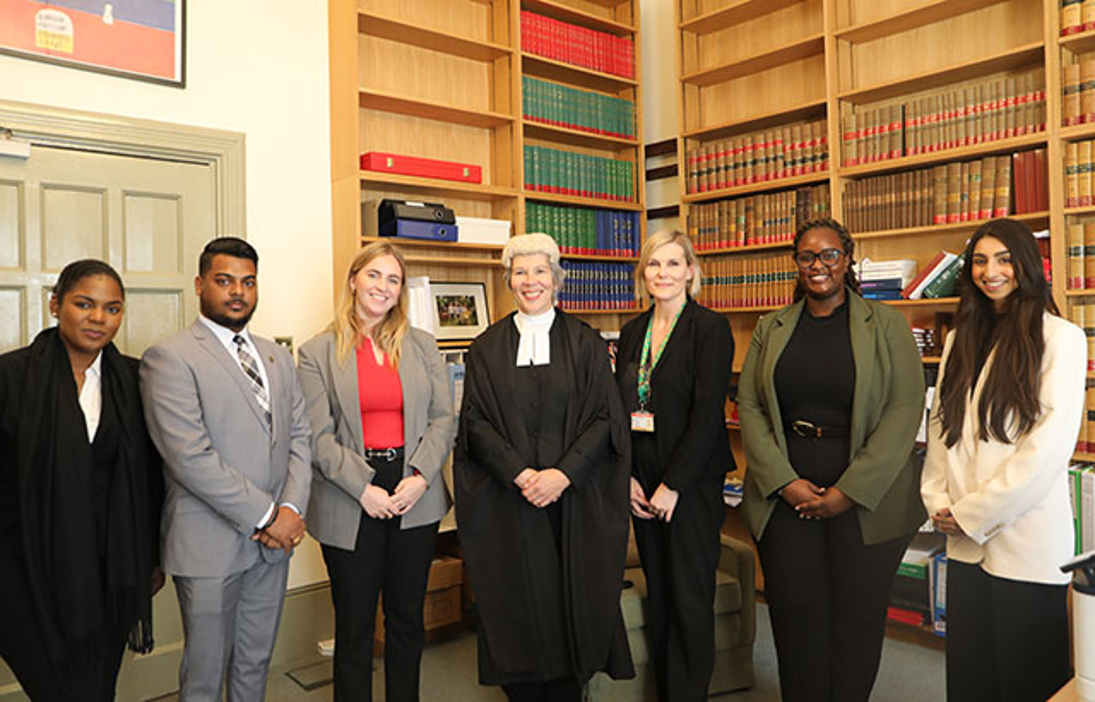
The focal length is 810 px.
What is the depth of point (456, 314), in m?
4.023
